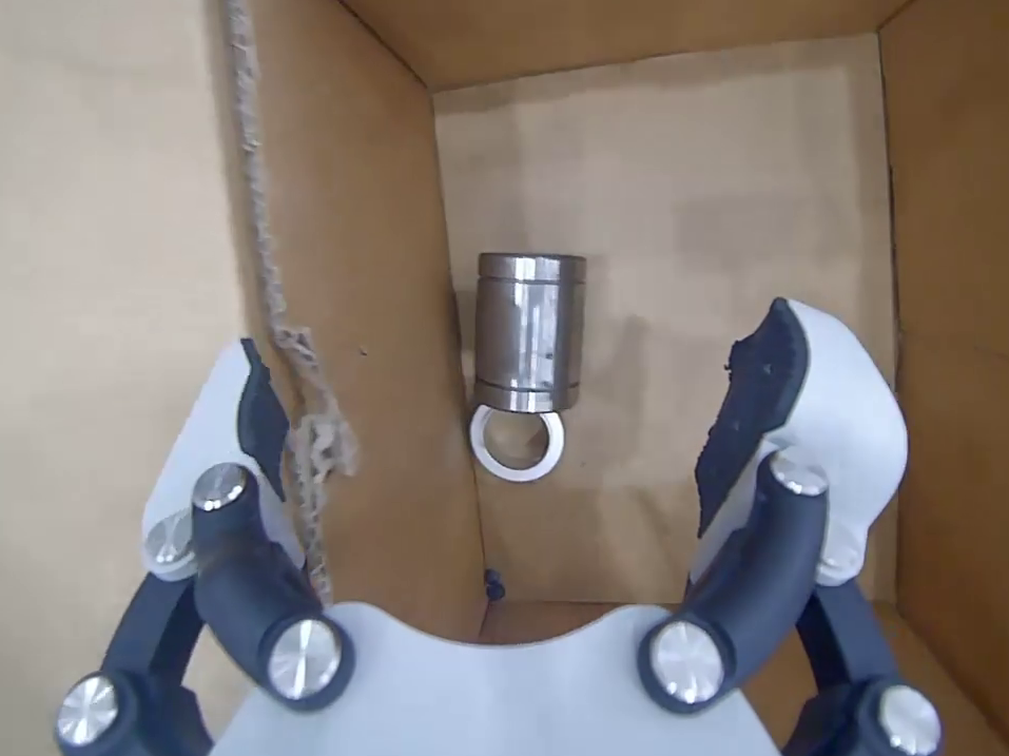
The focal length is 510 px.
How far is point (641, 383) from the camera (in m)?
0.260
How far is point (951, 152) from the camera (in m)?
0.184
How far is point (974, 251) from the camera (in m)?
0.178
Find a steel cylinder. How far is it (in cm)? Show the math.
Pixel: (532, 347)
Opposite edges: (524, 413), (532, 254)
Apparent size = √((532 - 524)² + (413 - 254)²) = 159 px
Physical size ≈ 6.9 cm
Depth = focal length × physical size / apparent size = 510 × 6.9 / 159 = 22.1 cm
